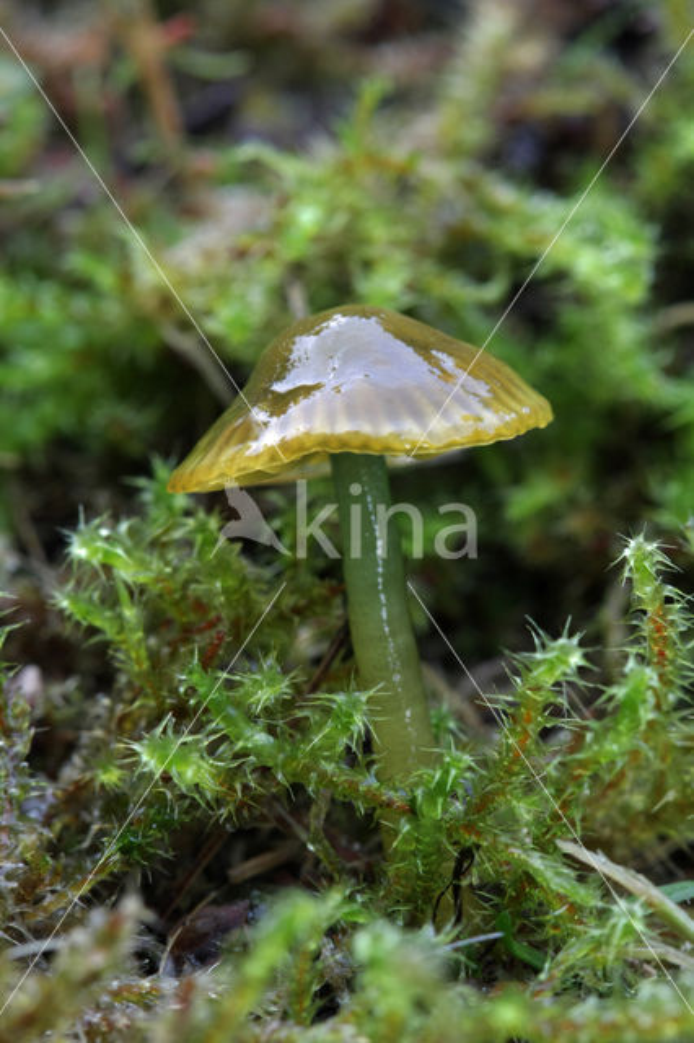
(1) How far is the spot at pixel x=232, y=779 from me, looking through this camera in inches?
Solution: 3.8
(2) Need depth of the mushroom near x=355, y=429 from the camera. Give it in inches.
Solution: 3.6
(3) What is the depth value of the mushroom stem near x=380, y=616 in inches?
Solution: 4.1
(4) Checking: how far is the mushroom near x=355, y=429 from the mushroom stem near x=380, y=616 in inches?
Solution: 0.7
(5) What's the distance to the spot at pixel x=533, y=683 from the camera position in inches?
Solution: 3.6
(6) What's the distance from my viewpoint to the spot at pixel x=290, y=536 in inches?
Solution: 4.6
